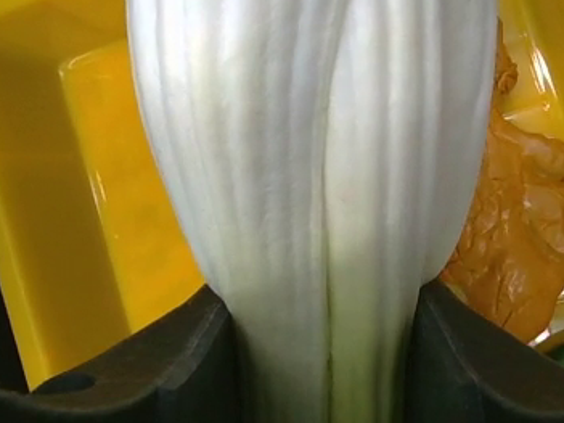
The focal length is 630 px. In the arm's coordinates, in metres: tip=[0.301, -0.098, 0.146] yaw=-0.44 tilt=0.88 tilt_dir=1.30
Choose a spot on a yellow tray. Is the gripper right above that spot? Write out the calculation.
Yellow tray: pixel (92, 254)
Spot straight below the gripper: (327, 266)
Error right in the image ≈ -0.135 m
Error up in the image ≈ -0.014 m
Image right, in the arm's axes = (cos(yaw), sin(yaw)) = (cos(-0.44), sin(-0.44)) = (0.905, -0.426)
Image up, in the arm's axes = (-sin(yaw), cos(yaw)) = (0.426, 0.905)
Move = error right · image right + error up · image up = -0.135 · (0.905, -0.426) + (-0.014) · (0.426, 0.905) = (-0.128, 0.045) m
Goal = tip + move = (0.301, -0.098) + (-0.128, 0.045) = (0.173, -0.053) m
Length of the move = √((-0.128)² + 0.045²) = 0.136 m
Lined up (within 0.02 m)? 0.136 ≥ 0.02, so no
